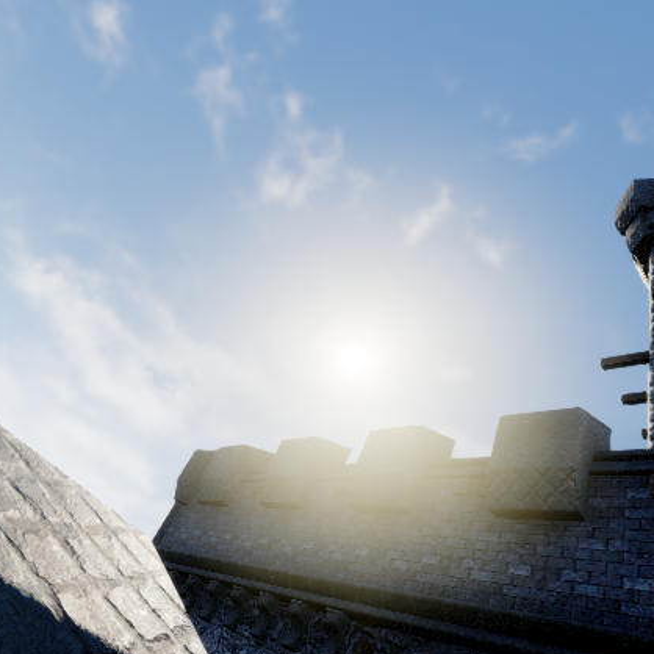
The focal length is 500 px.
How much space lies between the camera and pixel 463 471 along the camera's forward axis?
958 cm

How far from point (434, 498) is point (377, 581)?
6.11 feet

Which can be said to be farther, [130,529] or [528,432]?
[528,432]

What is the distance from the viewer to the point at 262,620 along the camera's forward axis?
33.5 ft

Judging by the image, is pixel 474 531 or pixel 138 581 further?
pixel 474 531

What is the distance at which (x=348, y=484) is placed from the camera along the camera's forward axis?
11.2m

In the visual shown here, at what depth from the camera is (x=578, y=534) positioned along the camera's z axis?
7622mm

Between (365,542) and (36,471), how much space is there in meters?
8.86

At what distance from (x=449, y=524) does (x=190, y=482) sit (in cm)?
929

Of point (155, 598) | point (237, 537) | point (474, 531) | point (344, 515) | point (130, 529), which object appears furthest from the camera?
point (237, 537)

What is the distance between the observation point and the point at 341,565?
9641 millimetres

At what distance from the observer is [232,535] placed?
12.4 meters

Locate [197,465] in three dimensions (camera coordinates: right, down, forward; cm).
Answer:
(-430, 462, 1579)

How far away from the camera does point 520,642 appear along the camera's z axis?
6.98 m

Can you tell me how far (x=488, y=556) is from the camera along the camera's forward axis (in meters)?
8.12

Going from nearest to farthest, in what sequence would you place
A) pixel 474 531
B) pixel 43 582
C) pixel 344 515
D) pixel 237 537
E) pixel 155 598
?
pixel 43 582
pixel 155 598
pixel 474 531
pixel 344 515
pixel 237 537

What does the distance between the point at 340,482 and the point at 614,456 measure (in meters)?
5.41

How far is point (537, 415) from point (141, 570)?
8366 mm

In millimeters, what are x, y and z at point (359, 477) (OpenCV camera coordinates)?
(623, 3236, 10526)

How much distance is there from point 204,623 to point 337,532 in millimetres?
4315

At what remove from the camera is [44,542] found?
4.51ft

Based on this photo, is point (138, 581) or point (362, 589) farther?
point (362, 589)

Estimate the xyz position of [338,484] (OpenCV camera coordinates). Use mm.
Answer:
(215, 3660, 11374)
